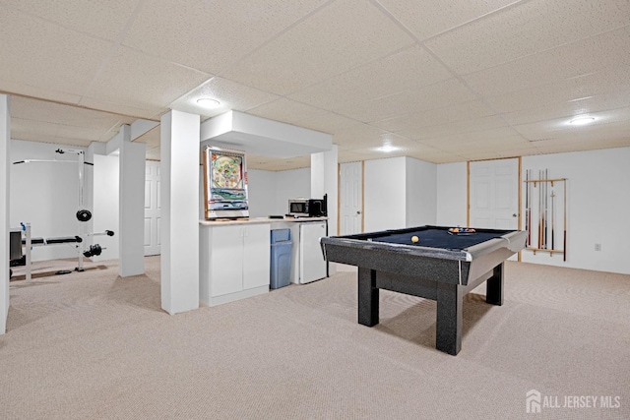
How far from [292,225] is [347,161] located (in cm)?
358

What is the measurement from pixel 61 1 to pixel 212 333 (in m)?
2.53

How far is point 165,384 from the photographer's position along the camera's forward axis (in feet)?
6.70

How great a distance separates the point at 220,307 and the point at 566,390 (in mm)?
3098

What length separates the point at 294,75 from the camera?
8.21 feet

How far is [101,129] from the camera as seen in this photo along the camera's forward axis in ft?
16.4

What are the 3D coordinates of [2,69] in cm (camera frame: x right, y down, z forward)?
(-235, -106, 236)

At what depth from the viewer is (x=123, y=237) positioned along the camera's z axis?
4777 mm

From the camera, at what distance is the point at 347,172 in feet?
26.1

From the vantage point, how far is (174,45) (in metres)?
2.01

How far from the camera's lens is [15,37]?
193cm

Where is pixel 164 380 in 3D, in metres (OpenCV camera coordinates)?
(-1.00, 1.13, 2.08)

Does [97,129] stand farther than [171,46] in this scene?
Yes

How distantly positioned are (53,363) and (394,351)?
2556 millimetres

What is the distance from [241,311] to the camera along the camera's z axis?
343 centimetres

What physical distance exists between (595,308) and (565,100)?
7.74 feet

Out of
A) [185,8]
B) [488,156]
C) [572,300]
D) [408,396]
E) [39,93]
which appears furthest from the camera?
[488,156]

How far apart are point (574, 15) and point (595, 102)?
1976 millimetres

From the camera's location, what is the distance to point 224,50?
82.0 inches

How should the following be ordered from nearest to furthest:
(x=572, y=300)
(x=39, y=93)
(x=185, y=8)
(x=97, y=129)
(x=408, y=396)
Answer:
(x=185, y=8), (x=408, y=396), (x=39, y=93), (x=572, y=300), (x=97, y=129)

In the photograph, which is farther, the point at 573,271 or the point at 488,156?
the point at 488,156

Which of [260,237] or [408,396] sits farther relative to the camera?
[260,237]

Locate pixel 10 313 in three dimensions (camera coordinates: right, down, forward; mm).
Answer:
(-3213, 1090, 3312)
